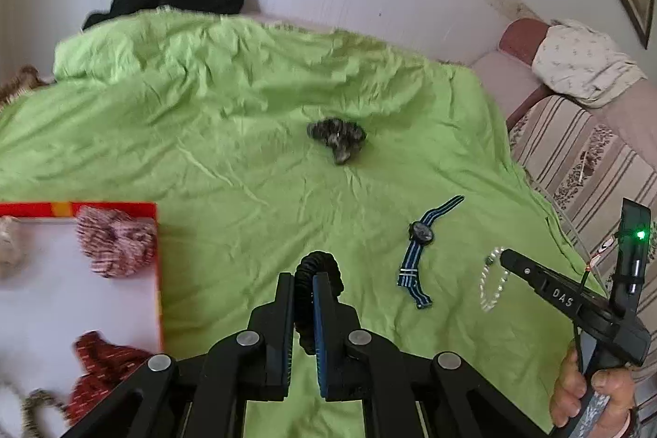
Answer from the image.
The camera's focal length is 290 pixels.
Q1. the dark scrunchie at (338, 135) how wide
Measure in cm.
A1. 8.4 cm

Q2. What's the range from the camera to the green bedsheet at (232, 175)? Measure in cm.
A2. 39.2 cm

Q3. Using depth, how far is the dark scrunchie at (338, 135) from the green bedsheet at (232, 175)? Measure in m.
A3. 0.185 m

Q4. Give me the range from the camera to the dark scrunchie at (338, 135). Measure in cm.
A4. 46.0 cm

